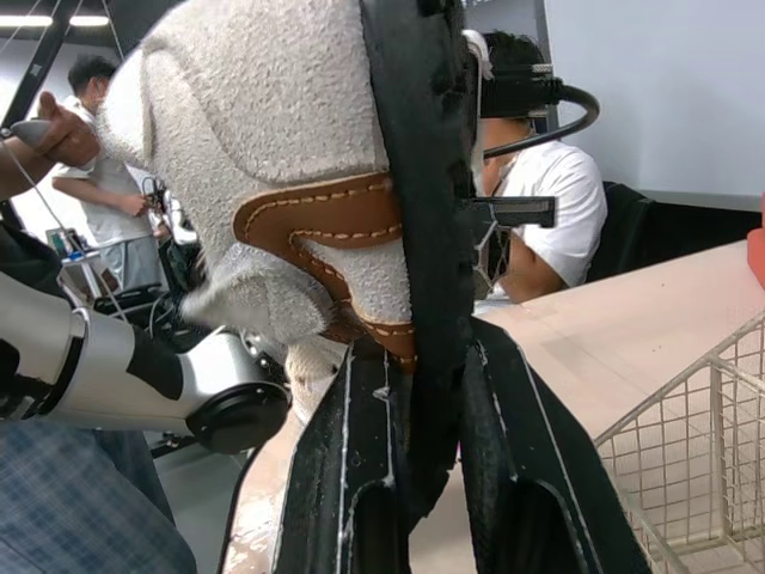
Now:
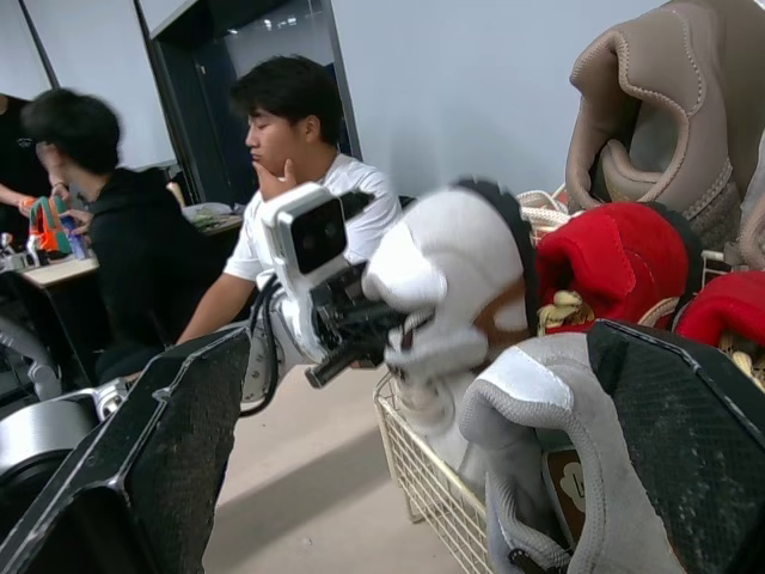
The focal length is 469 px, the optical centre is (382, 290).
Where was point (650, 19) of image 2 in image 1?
out of view
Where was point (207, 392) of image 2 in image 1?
on the gripper
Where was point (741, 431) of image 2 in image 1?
on the gripper
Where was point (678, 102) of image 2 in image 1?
out of view
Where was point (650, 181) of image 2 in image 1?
out of view
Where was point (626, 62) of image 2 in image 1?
out of view
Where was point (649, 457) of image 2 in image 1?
on the gripper
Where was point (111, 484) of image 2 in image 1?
on the gripper
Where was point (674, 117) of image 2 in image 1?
out of view
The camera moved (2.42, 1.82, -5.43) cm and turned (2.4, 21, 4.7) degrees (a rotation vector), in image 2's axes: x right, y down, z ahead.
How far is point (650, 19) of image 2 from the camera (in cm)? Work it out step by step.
Match in image 1: out of view, so can't triangulate
Depth by eye ≈ 20.2 cm
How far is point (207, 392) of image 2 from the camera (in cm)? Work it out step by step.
Match in image 1: it moves with the camera, so can't triangulate
Depth by eye ≈ 7.8 cm
